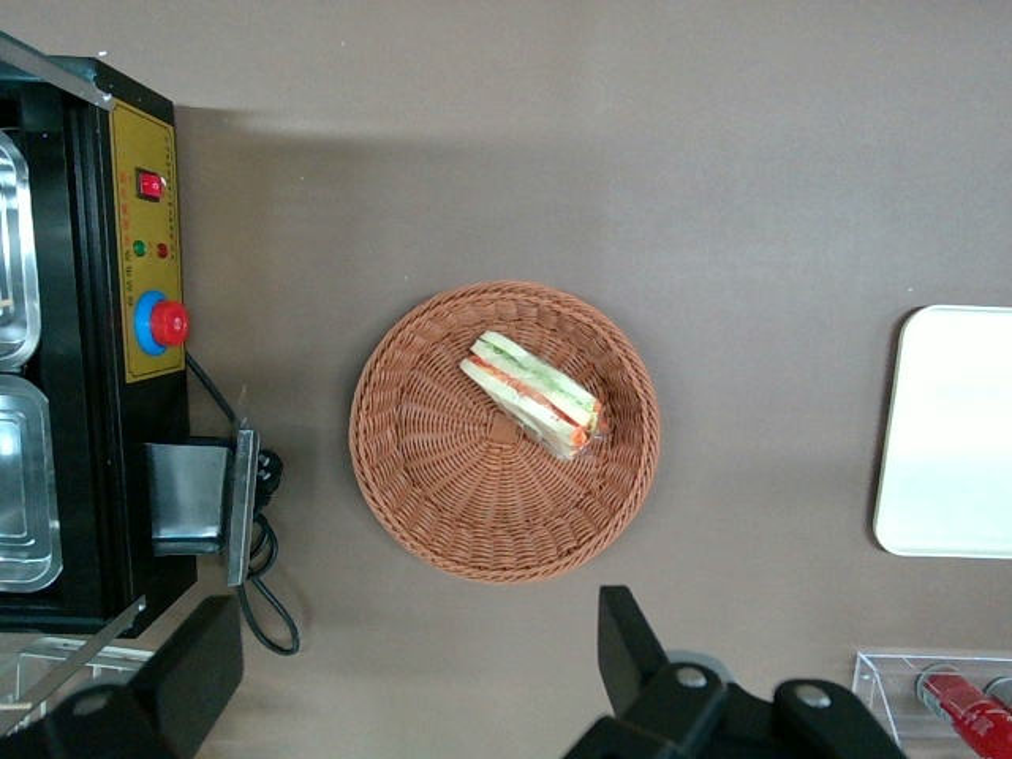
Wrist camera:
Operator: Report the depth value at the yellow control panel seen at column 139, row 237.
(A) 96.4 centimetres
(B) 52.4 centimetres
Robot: (B)
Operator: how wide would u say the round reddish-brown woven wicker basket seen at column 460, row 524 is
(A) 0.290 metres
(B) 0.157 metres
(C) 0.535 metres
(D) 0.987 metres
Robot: (A)
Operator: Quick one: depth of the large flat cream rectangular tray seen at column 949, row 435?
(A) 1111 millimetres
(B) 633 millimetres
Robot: (B)
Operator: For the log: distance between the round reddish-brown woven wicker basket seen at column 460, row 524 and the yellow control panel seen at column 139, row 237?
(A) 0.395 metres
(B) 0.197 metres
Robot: (A)
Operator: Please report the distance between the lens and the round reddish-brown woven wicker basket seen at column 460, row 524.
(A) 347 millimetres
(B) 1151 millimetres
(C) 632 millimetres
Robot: (C)
